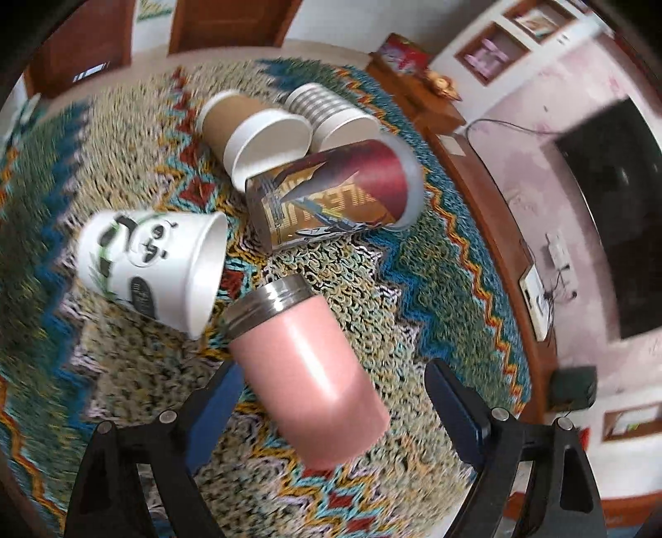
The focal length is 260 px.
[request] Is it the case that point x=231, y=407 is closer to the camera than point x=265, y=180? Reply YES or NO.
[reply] YES
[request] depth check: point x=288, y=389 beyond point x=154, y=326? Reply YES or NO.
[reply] NO
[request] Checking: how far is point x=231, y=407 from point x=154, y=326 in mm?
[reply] about 96 millimetres
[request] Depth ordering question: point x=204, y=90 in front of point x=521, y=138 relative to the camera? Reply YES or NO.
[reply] YES
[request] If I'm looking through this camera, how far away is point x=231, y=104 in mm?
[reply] about 144 millimetres
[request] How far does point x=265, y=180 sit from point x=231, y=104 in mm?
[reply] about 85 millimetres
